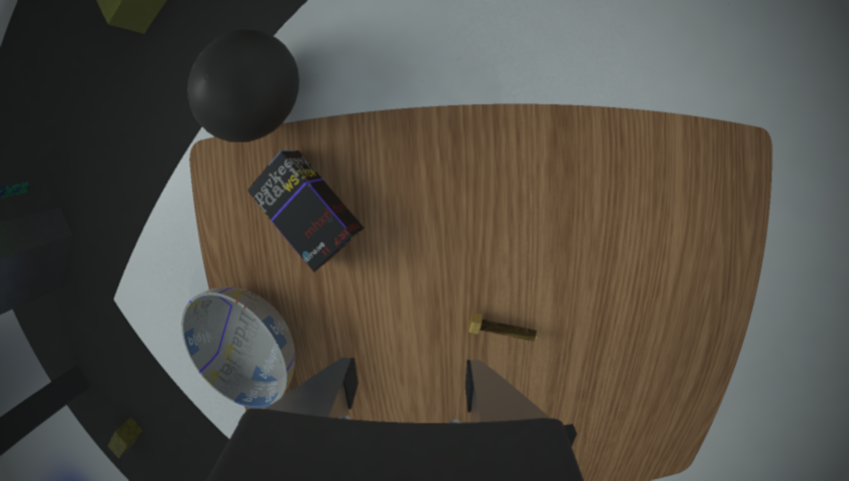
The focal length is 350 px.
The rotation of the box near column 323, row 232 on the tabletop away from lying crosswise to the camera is 49°.
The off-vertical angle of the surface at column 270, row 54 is 26°.
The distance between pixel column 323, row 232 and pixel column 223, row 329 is 139 mm.
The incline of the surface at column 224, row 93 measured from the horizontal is 24°.
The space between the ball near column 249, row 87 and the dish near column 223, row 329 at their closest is 100 mm.
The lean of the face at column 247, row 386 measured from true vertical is 20°.
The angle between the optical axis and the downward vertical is 15°.
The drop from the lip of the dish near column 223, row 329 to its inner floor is 25 mm.
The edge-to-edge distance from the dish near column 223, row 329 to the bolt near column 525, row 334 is 122 mm.
